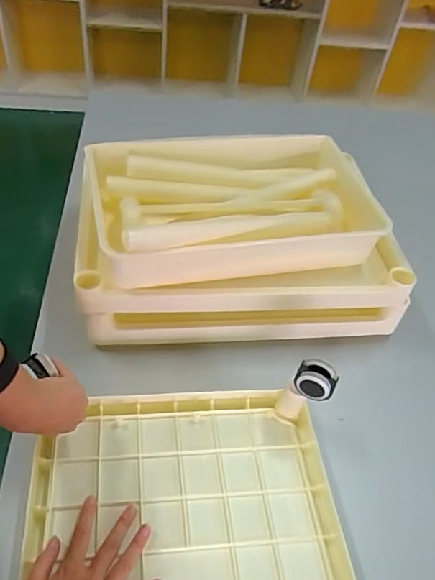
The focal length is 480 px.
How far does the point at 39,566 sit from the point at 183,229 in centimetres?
40.2

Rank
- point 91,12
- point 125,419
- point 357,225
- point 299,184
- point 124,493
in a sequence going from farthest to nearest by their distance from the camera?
point 91,12 → point 299,184 → point 357,225 → point 125,419 → point 124,493

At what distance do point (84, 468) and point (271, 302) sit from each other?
12.88 inches

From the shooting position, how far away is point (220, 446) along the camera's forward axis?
0.581m

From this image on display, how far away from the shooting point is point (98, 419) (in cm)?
58.6

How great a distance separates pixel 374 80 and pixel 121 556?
97.26 inches

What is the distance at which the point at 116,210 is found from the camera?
0.748 metres

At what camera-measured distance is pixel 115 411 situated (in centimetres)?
59.6

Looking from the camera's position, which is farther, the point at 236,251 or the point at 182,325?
the point at 182,325

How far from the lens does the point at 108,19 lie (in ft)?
7.487

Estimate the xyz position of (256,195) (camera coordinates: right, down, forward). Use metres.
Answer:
(0.057, -0.141, 0.746)

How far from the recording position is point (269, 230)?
2.119 feet

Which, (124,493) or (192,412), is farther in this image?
(192,412)

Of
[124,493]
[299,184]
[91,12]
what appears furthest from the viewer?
[91,12]

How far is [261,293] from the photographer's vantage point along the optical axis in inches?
26.03

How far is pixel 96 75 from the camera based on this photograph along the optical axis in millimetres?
2467

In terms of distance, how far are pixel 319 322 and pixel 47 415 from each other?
1.339 ft

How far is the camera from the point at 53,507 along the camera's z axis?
1.658 ft

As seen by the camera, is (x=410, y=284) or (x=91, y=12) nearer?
(x=410, y=284)

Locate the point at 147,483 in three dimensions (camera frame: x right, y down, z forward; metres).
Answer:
(-0.083, 0.228, 0.541)

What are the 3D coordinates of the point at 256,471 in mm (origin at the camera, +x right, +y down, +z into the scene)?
(46, 221, 564)

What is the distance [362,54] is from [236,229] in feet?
6.687

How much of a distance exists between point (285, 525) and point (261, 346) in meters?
0.275
